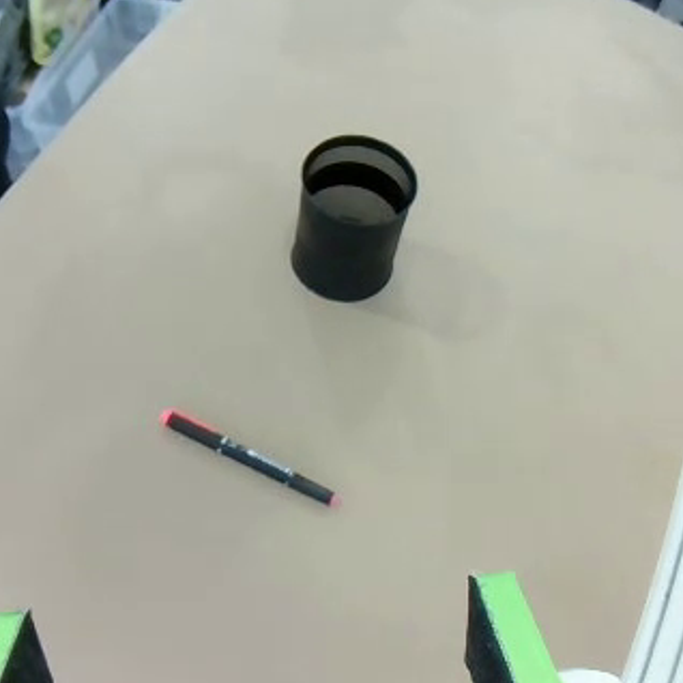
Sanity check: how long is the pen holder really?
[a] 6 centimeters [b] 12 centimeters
b
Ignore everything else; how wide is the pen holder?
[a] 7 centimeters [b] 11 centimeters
a
